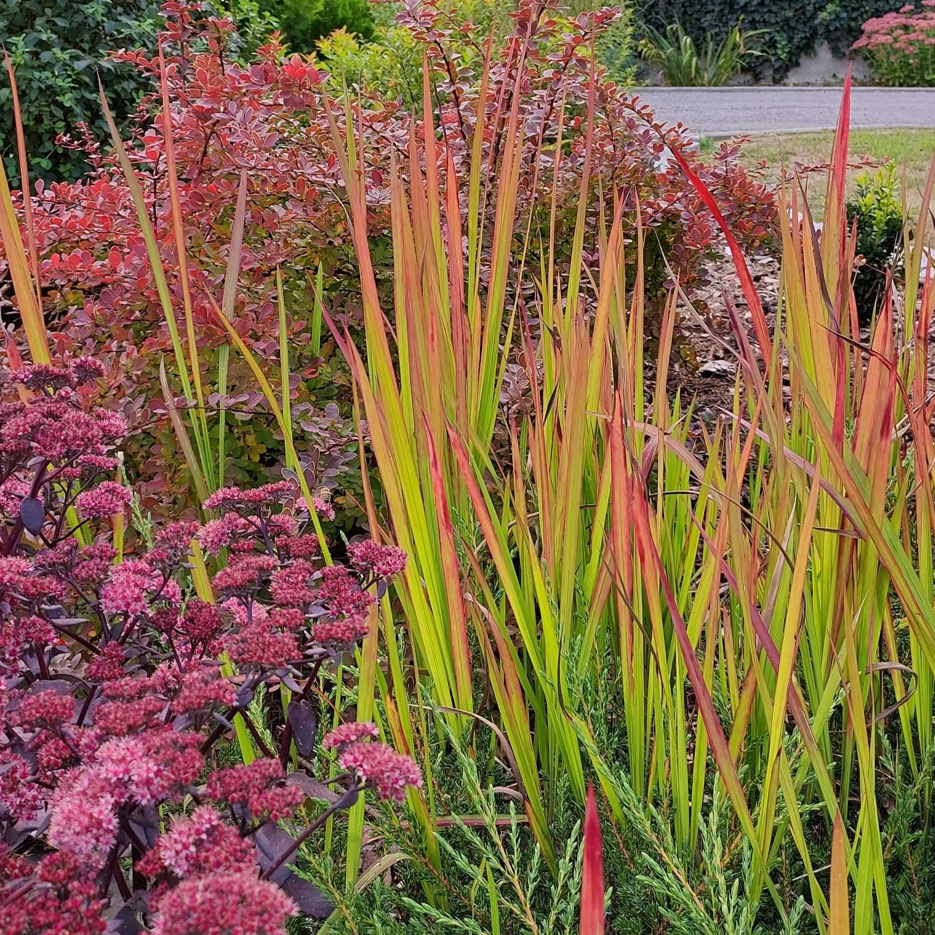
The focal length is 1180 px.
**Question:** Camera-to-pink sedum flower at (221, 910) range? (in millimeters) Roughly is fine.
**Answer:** I'd say 646 mm.

